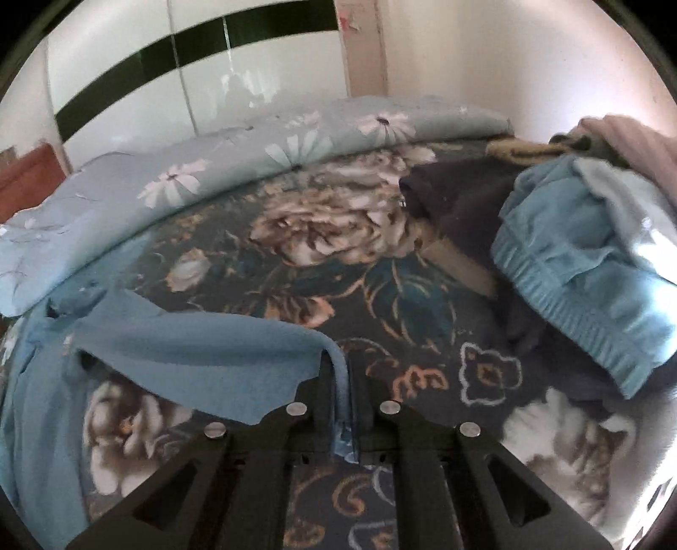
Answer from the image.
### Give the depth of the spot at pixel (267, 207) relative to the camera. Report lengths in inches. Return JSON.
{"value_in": 14.2}

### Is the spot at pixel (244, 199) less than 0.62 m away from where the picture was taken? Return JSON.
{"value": true}

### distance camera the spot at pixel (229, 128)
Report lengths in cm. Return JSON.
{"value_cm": 94.9}

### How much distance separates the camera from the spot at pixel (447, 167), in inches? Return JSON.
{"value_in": 9.8}

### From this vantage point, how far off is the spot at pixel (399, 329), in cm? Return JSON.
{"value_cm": 18.6}

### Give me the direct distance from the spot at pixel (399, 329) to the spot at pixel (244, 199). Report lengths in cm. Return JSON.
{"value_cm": 35.0}

